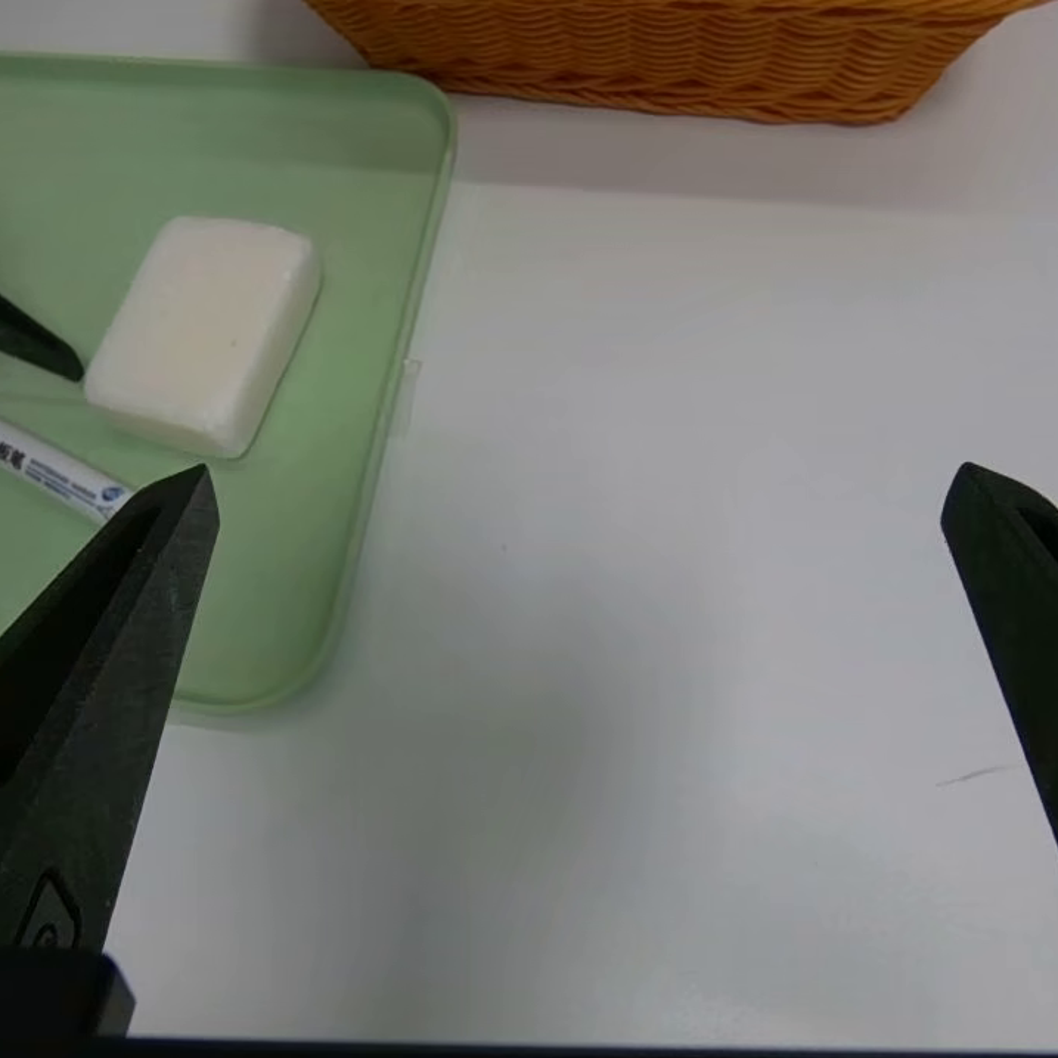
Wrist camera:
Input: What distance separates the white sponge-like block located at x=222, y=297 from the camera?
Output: 336 mm
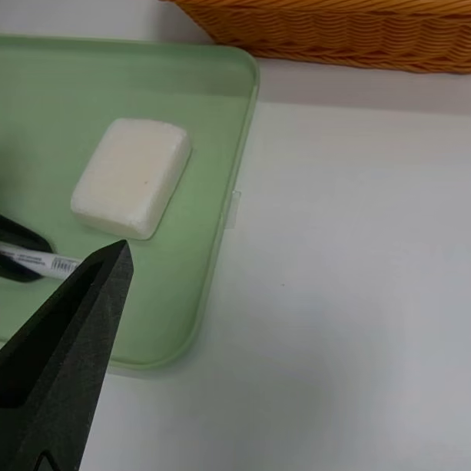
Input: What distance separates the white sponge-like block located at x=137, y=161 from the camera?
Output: 345 mm
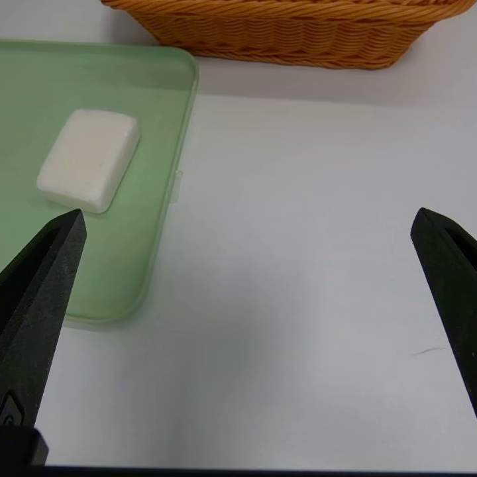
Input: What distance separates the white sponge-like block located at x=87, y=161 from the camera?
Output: 342 mm
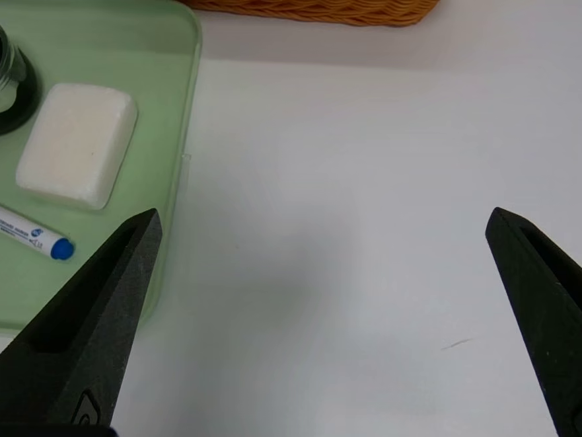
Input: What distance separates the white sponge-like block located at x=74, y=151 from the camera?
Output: 289 mm
